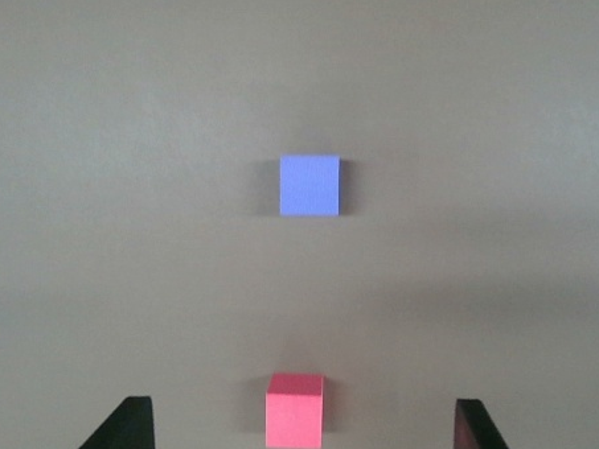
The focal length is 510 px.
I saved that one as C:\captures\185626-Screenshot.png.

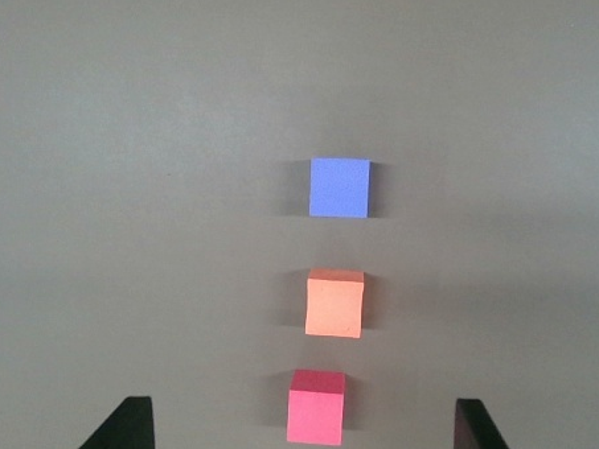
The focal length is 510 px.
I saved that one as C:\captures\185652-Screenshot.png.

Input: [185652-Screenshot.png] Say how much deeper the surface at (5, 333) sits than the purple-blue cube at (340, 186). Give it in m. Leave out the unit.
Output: 0.12
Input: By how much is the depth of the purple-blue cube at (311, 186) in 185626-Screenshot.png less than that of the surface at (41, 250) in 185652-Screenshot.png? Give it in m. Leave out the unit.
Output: 0.11
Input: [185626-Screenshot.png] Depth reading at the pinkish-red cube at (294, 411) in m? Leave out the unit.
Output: 0.56
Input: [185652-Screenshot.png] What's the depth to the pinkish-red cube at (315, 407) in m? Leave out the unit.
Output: 0.57
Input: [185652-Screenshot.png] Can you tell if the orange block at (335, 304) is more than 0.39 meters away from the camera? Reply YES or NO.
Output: YES.
